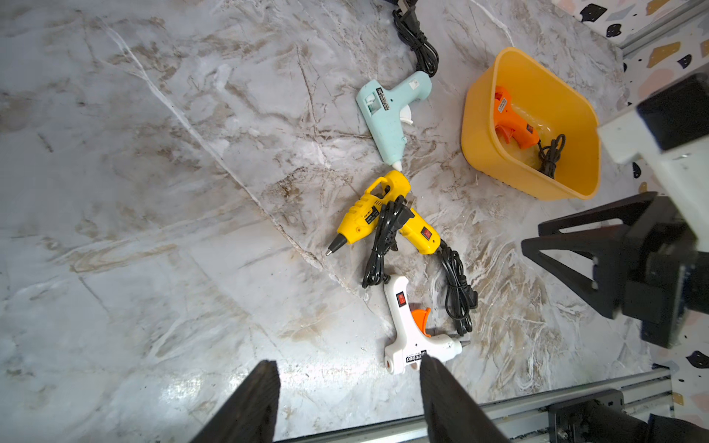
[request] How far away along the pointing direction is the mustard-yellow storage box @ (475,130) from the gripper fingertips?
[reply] Around 12.0 in.
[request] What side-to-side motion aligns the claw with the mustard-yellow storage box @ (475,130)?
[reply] Right: 6.9 in.
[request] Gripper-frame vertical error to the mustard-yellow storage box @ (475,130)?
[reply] Up: 1.9 in.
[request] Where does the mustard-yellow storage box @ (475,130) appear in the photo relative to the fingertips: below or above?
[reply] Above.
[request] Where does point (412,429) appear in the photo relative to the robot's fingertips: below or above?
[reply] Below.
